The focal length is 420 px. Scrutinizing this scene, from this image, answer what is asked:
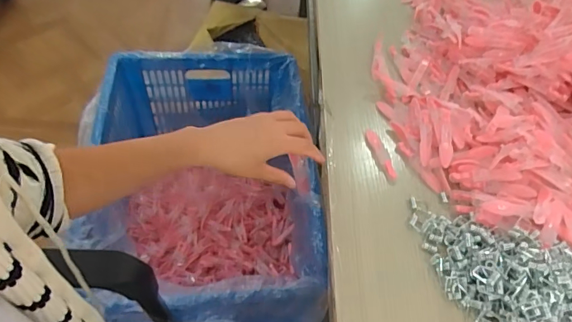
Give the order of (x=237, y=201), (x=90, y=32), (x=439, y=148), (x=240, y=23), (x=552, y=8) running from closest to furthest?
(x=439, y=148)
(x=552, y=8)
(x=237, y=201)
(x=240, y=23)
(x=90, y=32)

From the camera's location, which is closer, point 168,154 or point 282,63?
point 168,154

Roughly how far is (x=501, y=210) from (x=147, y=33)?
6.294 ft

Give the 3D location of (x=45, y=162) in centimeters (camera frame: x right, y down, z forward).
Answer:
(-22.9, 0.2, 40.8)

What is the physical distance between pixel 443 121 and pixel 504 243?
165mm

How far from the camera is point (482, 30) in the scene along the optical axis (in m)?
0.58

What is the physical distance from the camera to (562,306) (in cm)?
37.5

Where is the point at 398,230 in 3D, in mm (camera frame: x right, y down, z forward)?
(122, 75, 447)

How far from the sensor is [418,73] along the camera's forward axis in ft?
1.94

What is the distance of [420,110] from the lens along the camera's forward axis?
531 millimetres

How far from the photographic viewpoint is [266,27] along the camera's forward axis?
1.69 metres

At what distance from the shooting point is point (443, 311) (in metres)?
0.39

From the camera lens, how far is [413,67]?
60.3 centimetres

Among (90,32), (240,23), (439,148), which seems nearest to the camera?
(439,148)

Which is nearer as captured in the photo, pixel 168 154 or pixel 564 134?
pixel 168 154

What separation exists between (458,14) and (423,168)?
316 millimetres

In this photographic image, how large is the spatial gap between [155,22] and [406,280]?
1924 mm

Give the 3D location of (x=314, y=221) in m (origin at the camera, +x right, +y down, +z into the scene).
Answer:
(0.057, 0.121, 0.835)

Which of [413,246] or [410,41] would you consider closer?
[413,246]

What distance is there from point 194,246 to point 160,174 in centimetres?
62.0

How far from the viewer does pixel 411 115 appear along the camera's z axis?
0.53 metres

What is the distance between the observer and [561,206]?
43.5 cm

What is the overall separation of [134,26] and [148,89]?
3.272 feet
